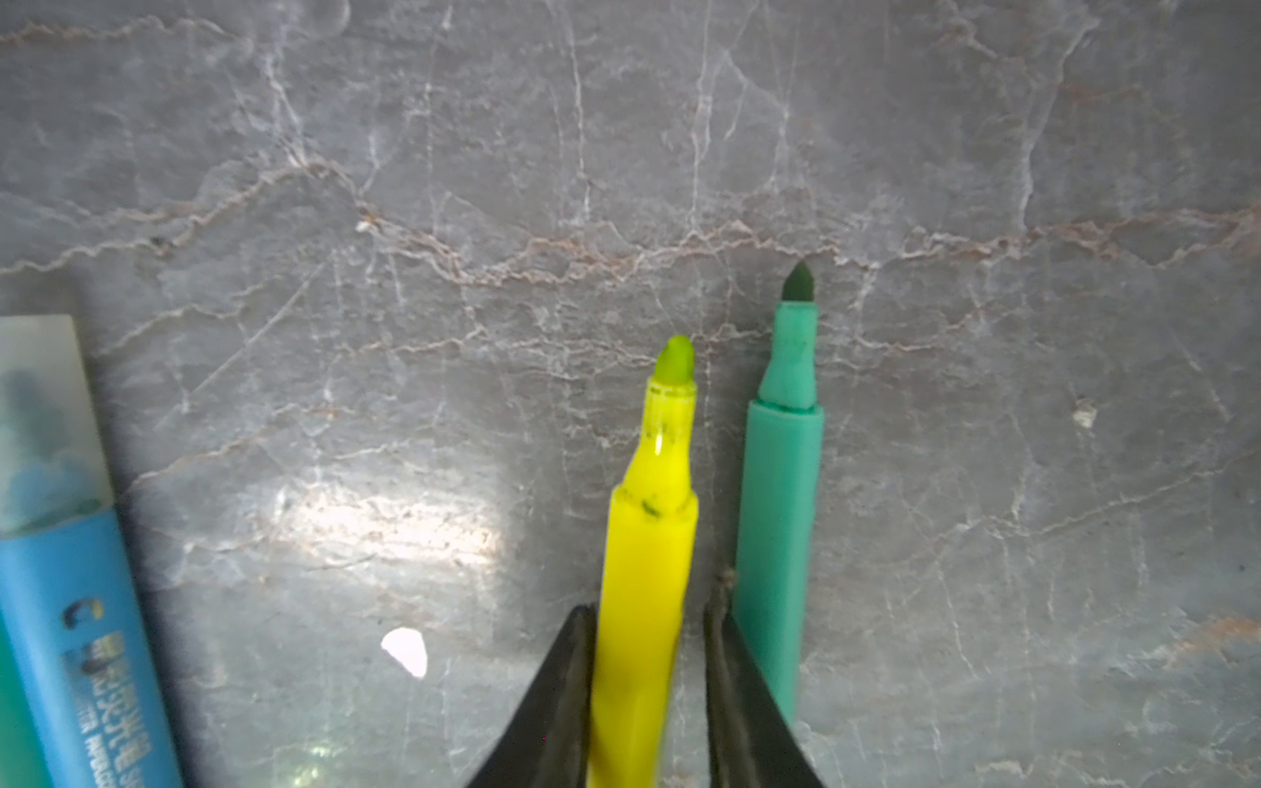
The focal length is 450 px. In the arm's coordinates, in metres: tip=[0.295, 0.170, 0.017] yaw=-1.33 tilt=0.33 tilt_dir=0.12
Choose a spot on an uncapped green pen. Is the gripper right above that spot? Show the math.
Uncapped green pen: at (777, 479)
Spot straight below the gripper: (641, 633)
Offset right in the image ≈ 0.027 m
Offset up in the image ≈ 0.033 m
Image right, in the arm's axes = (cos(yaw), sin(yaw)) = (cos(-1.33), sin(-1.33)) = (0.238, -0.971)
Image up, in the arm's axes = (-sin(yaw), cos(yaw)) = (0.971, 0.238)
Move = offset right × image right + offset up × image up = 0.027 × (0.238, -0.971) + 0.033 × (0.971, 0.238) = (0.038, -0.018) m
New position = tip + move = (0.295, 0.170) + (0.038, -0.018) = (0.333, 0.152) m
Length of the move = √(0.038² + (-0.018)²) = 0.042 m
Lined up (within 0.02 m)? 0.042 ≥ 0.02, so no
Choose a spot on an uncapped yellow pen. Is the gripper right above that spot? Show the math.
Uncapped yellow pen: at (655, 532)
Spot straight below the gripper: (641, 633)
Offset right in the image ≈ 0.002 m
Offset up in the image ≈ 0.028 m
Image right, in the arm's axes = (cos(yaw), sin(yaw)) = (cos(-1.33), sin(-1.33)) = (0.238, -0.971)
Image up, in the arm's axes = (-sin(yaw), cos(yaw)) = (0.971, 0.238)
Move = offset right × image right + offset up × image up = 0.002 × (0.238, -0.971) + 0.028 × (0.971, 0.238) = (0.028, 0.005) m
New position = tip + move = (0.295, 0.170) + (0.028, 0.005) = (0.323, 0.175) m
Length of the move = √(0.028² + 0.005²) = 0.028 m
Lined up (within 0.02 m)? 0.028 ≥ 0.02, so no
